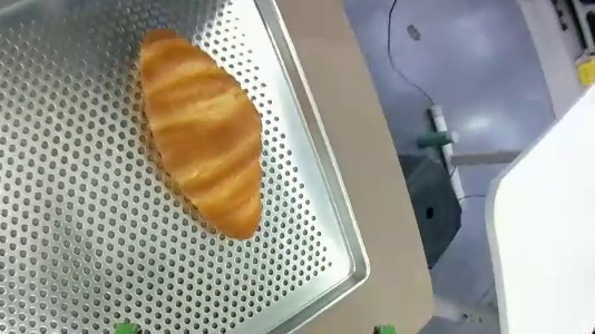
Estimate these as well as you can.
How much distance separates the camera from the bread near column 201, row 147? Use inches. about 9.0 inches
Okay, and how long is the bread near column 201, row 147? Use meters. about 0.139 meters
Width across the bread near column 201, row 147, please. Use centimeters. about 6.8 centimeters
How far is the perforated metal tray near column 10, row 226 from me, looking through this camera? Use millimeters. about 219 millimeters
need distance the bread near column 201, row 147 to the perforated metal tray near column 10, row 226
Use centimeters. about 12.9 centimeters
